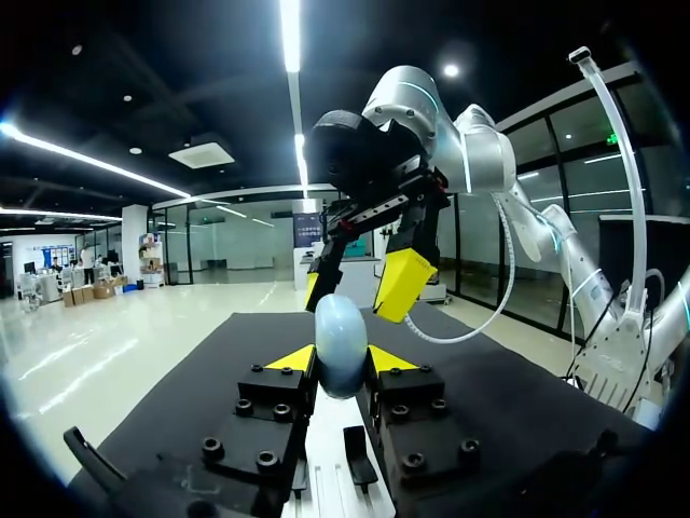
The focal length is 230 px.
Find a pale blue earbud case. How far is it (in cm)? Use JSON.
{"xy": [342, 345], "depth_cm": 9.8}
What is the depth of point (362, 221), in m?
0.21
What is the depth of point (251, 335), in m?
0.53
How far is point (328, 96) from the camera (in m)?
2.30
